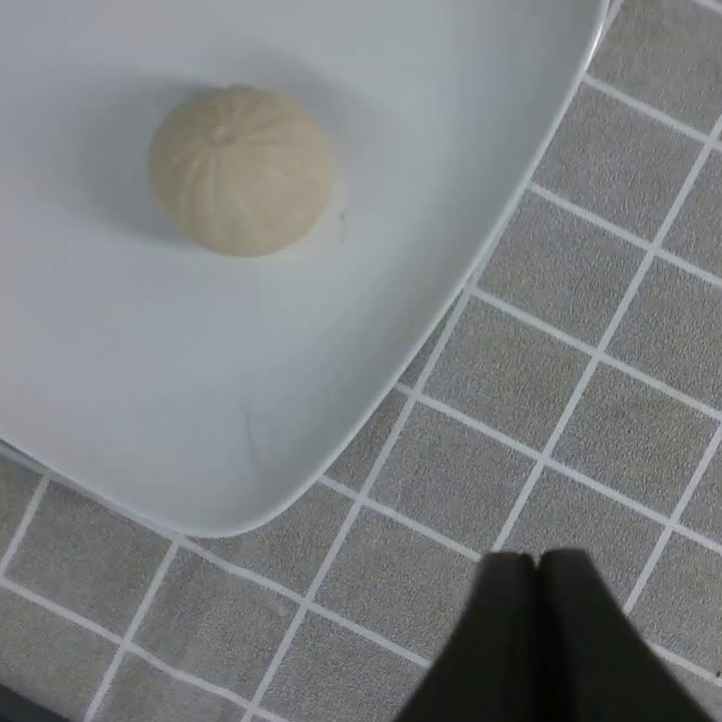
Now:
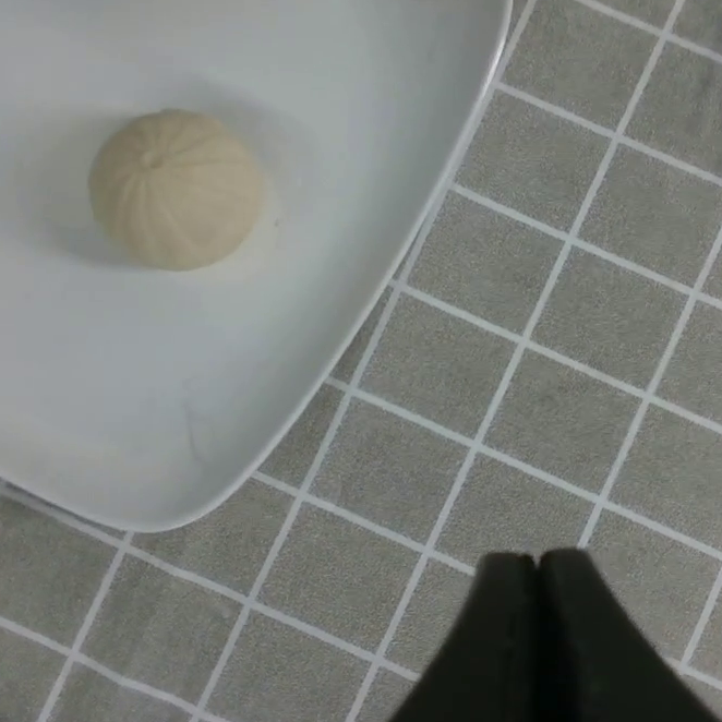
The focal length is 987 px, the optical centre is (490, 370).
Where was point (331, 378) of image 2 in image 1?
[397, 385]
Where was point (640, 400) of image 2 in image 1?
[719, 423]
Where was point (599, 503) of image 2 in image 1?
[669, 525]
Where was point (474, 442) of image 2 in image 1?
[542, 455]
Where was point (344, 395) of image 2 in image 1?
[407, 399]
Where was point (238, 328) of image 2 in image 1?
[303, 324]
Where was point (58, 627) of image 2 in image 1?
[110, 616]
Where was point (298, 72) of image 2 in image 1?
[378, 54]
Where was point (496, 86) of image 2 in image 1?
[582, 79]
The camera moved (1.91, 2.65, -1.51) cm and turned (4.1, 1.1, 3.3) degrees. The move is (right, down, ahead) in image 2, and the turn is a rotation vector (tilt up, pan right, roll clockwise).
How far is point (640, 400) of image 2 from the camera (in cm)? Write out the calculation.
Same point in image 1: (719, 423)
Lens distortion: small
Corrected for the turn = (719, 423) rotated by (-4.1, -1.1, -3.3) degrees = (705, 481)
Parallax in y = 481 - 400 = 81 px
Pixels from centre = 481 - 370 = 111 px
Depth = (focal length * move down - pixels from centre * move ahead) / parallax = (987 * 2.65 - 111 * (-1.51)) / 81 = (2615.55 - (-167.61)) / 81 = 2783.16 / 81 = 34.4 cm
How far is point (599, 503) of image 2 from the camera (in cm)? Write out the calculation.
Same point in image 1: (669, 525)
Lens distortion: small
Corrected for the turn = (669, 525) rotated by (-4.1, -1.1, -3.3) degrees = (663, 587)
Parallax in y = 587 - 503 = 84 px
Pixels from centre = 587 - 370 = 217 px
Depth = (focal length * move down - pixels from centre * move ahead) / parallax = (987 * 2.65 - 217 * (-1.51)) / 84 = (2615.55 - (-327.67)) / 84 = 2943.22 / 84 = 35.0 cm
